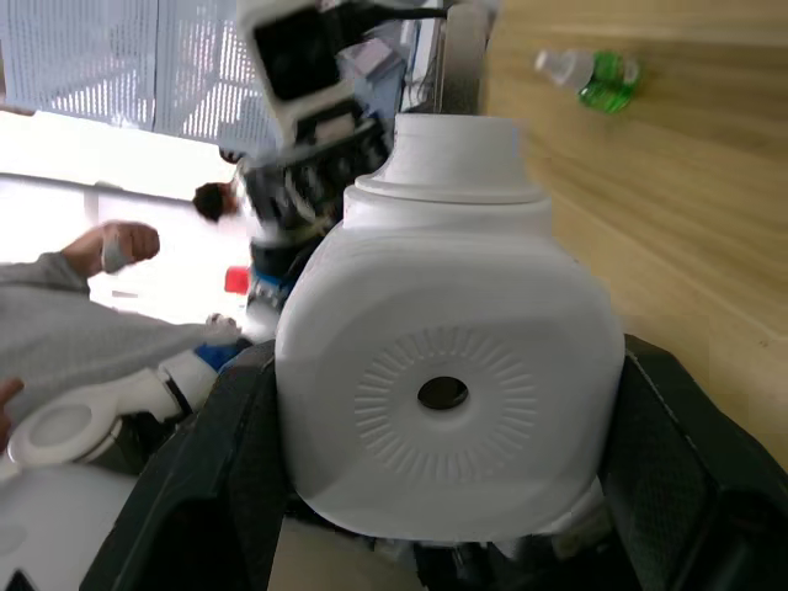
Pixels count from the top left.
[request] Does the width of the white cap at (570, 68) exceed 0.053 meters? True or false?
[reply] false
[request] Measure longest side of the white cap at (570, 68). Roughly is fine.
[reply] 0.04 meters.
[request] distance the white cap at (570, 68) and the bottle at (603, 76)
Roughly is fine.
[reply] That's roughly 0.03 meters.
